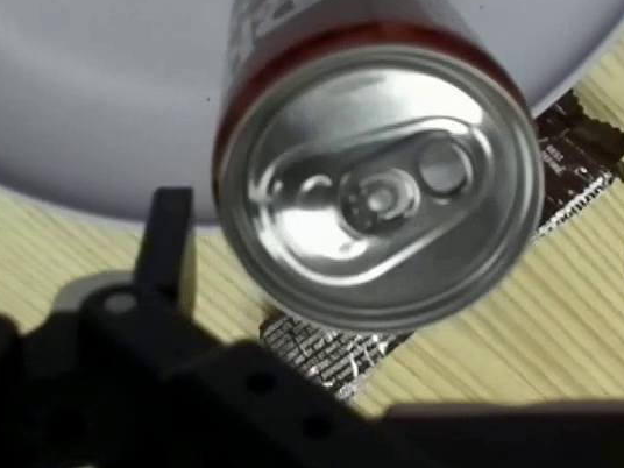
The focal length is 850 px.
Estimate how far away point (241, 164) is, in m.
0.143
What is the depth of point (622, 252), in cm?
26.3
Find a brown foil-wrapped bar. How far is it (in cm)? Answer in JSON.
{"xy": [586, 147], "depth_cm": 23.8}
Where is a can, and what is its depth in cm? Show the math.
Pixel: (378, 153)
Endpoints: (230, 242), (475, 41)
Size in the image = √((475 - 230)² + (242 - 41)²) = 317 px
Actual size ≈ 5.3 cm
Distance = focal length · actual size / size in the image = 850 · 5.3 / 317 = 14.2 cm
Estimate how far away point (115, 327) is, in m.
0.112
